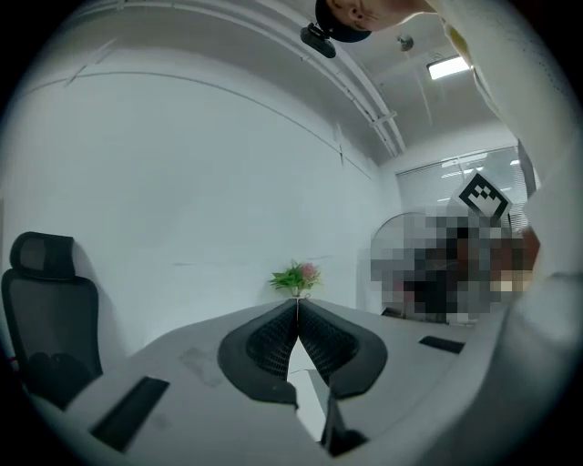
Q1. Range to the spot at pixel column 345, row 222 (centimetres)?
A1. around 120.2 cm

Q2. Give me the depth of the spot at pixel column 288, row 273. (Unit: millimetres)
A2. around 629 mm

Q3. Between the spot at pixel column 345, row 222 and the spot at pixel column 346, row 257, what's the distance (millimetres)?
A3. around 311 mm

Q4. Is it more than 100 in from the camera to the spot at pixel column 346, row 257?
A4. no

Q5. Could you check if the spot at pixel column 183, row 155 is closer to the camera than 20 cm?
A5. no

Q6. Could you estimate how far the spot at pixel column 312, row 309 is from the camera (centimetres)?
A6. around 8.5 cm

